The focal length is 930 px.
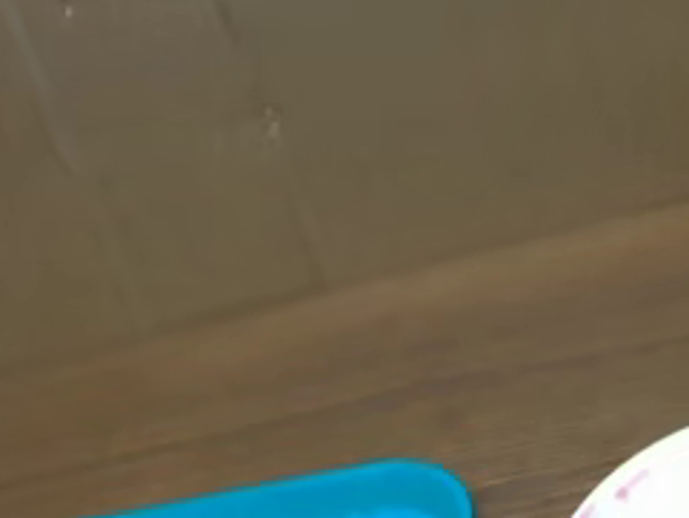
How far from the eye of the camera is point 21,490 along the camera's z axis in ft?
1.790

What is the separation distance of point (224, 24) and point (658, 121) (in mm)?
283

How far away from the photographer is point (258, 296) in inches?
26.66

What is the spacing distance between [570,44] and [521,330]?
185 mm

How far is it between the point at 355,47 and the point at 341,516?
1.011 feet

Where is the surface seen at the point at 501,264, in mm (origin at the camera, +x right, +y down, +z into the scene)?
(104, 4, 602)

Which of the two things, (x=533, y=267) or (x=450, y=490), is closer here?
(x=450, y=490)

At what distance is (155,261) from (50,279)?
0.083 m

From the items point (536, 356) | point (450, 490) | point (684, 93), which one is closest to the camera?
point (450, 490)

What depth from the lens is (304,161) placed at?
631 mm

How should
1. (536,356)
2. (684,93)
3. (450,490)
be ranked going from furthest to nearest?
(684,93), (536,356), (450,490)

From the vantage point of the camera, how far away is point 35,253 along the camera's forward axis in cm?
69.3

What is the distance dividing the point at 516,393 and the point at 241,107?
0.278 m

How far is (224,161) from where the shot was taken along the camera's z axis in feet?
2.102

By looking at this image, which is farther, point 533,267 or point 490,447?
point 533,267

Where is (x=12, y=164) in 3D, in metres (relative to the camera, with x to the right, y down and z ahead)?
(-0.226, -0.065, 0.667)

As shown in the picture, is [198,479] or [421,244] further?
[421,244]

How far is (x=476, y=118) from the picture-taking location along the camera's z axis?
599mm

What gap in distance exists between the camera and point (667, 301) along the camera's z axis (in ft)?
1.602

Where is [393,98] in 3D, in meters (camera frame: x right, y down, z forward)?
(0.033, -0.103, 0.603)

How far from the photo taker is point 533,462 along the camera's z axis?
0.404 m

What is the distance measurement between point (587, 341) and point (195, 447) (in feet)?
0.731

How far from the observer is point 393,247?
2.116 ft
